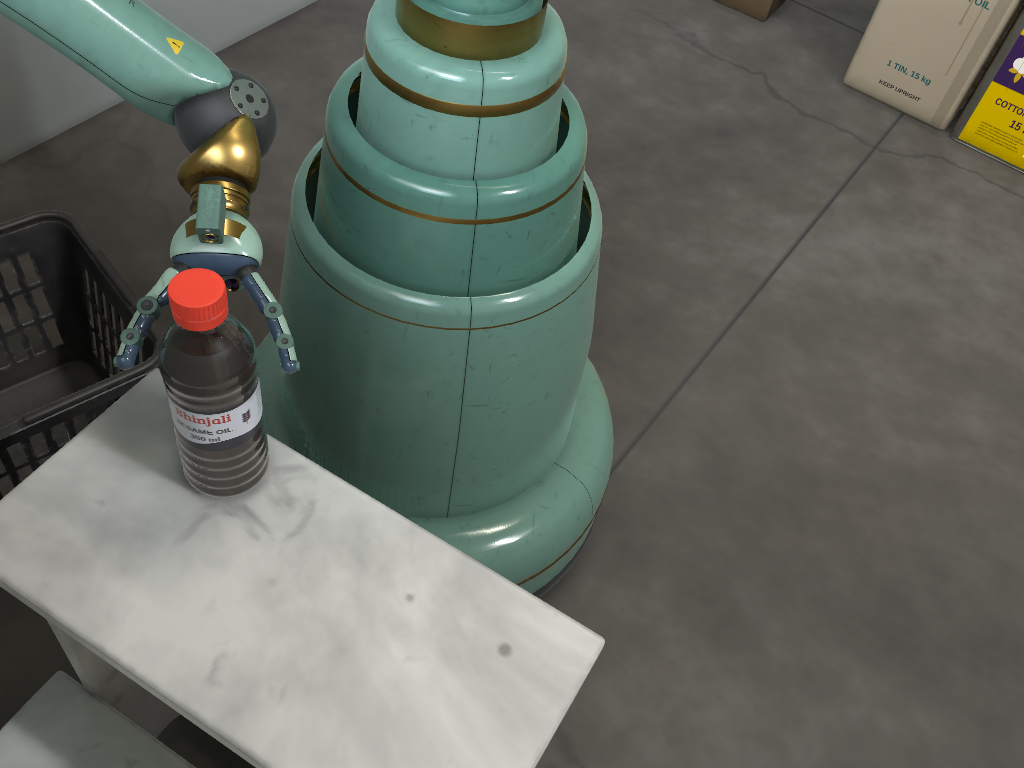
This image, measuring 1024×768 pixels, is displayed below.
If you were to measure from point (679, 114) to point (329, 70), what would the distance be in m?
0.692

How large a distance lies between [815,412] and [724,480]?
21.4 cm

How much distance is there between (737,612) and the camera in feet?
4.070

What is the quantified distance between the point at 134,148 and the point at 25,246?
1.647 ft

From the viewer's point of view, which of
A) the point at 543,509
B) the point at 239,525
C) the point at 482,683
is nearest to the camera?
the point at 482,683

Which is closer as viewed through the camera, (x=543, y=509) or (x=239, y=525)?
(x=239, y=525)

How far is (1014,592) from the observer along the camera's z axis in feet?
4.318

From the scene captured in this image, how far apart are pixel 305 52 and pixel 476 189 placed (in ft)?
4.115

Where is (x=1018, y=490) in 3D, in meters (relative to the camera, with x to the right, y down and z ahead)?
(0.753, 0.158, 1.429)

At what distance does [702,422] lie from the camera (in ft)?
4.692

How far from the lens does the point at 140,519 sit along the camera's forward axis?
2.171 ft

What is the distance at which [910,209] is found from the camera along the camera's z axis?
182.3 cm

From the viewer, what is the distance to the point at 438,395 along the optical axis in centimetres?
90.7

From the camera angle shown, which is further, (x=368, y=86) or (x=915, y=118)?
(x=915, y=118)

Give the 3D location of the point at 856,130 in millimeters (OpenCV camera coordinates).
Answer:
(704, -518, 1964)

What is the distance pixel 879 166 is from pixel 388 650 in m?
1.620

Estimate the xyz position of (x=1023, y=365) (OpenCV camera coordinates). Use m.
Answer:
(0.850, -0.031, 1.598)

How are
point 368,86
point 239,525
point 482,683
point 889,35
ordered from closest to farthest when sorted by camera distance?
point 482,683 < point 239,525 < point 368,86 < point 889,35

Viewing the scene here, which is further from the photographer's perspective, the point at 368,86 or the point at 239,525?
the point at 368,86

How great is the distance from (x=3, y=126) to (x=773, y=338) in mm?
1284

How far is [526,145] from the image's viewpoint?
800mm

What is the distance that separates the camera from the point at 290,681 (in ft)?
1.987

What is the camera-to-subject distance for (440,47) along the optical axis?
741mm
